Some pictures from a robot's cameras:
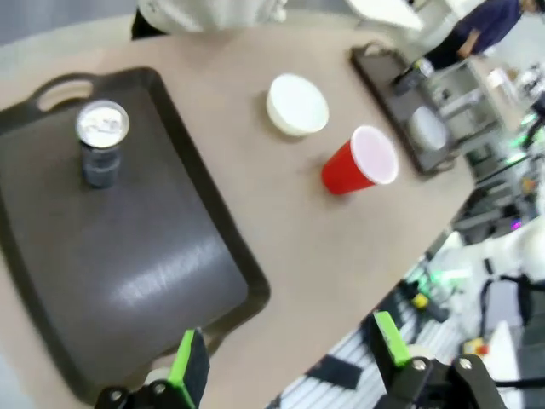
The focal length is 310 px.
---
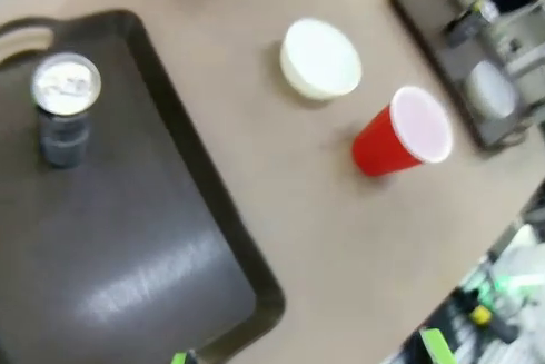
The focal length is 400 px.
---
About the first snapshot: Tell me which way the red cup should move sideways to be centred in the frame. Left.
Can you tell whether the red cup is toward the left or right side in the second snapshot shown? Right.
